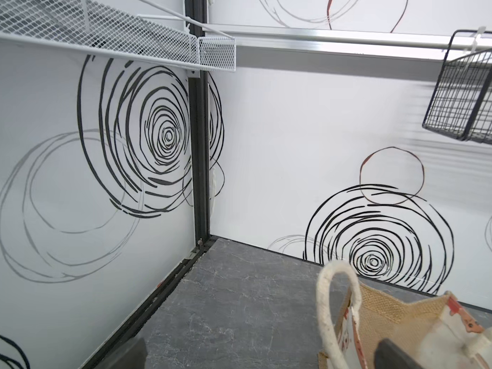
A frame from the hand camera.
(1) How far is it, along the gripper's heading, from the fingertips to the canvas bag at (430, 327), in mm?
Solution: 141 mm
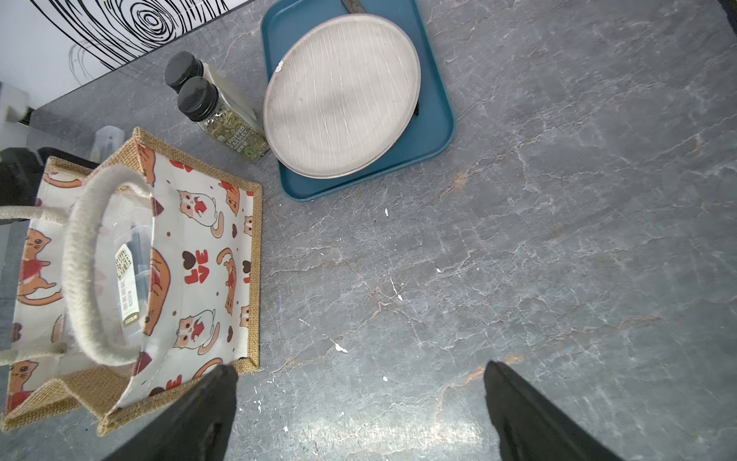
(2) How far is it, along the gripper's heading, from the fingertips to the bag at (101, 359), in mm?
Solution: 29 mm
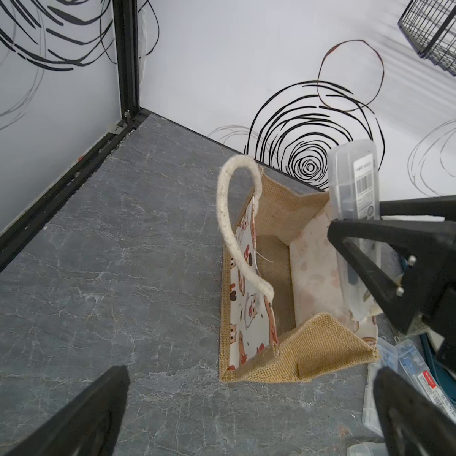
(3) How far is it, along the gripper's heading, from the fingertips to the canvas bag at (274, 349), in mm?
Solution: 94 mm
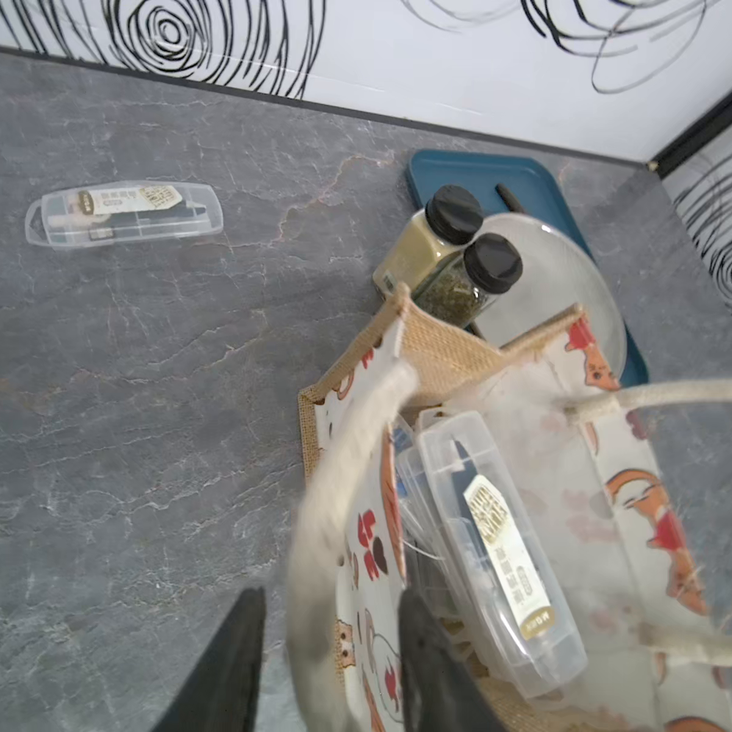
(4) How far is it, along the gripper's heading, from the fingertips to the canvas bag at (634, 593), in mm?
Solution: 83 mm
